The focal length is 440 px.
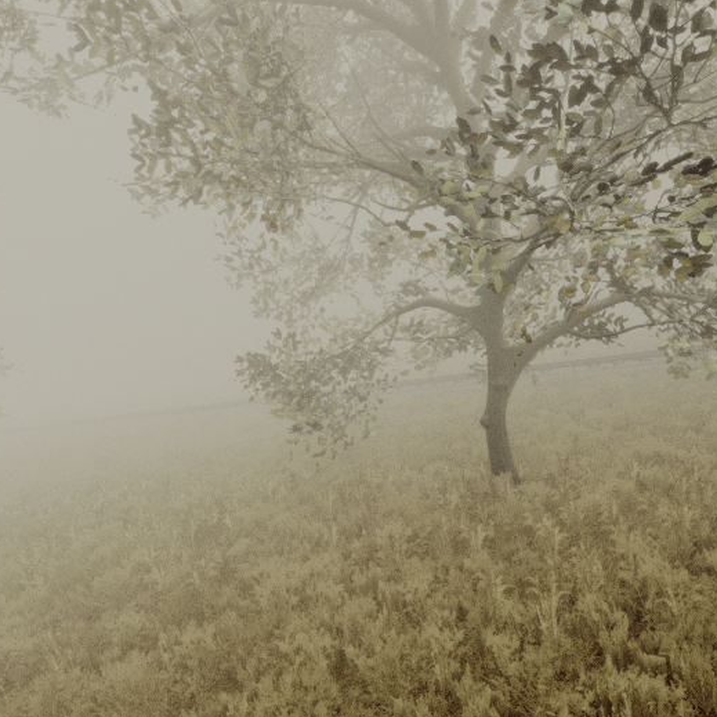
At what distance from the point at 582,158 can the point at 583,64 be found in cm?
653

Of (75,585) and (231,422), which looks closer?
(75,585)

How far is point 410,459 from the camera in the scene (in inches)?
432

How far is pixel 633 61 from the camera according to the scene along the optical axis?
3.34 meters

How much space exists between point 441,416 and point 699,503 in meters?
9.23

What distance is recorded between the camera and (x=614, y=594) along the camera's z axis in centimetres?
459

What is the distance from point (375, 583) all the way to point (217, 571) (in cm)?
227

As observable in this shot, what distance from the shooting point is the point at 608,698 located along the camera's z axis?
349 cm

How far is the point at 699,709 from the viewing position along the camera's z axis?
350 cm

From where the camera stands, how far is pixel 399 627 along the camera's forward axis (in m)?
5.20

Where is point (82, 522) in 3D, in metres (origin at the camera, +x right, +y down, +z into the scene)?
(-5.90, 3.55, 9.73)

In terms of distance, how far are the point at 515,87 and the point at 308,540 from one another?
8362mm

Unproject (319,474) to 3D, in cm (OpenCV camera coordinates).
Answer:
(-97, 304, 1148)

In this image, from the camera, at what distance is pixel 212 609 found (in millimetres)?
6283

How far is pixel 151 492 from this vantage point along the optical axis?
1289 centimetres

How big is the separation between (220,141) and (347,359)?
18.7 ft

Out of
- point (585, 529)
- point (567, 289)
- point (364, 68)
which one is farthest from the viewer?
point (364, 68)

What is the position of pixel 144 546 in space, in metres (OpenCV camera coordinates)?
(-3.78, 3.35, 7.97)

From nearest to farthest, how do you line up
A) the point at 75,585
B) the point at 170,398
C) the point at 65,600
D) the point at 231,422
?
the point at 65,600, the point at 75,585, the point at 231,422, the point at 170,398

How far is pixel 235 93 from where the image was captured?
571 cm

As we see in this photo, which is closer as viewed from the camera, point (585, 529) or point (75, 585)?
point (585, 529)

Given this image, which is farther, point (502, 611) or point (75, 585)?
point (75, 585)
